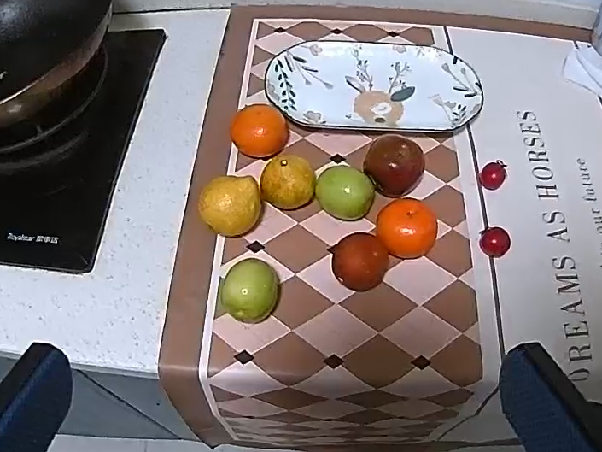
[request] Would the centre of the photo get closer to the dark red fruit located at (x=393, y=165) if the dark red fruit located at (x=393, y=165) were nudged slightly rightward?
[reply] no
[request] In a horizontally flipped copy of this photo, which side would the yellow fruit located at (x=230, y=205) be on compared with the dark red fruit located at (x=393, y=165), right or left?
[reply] right
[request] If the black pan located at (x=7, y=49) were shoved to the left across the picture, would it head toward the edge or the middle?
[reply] the edge
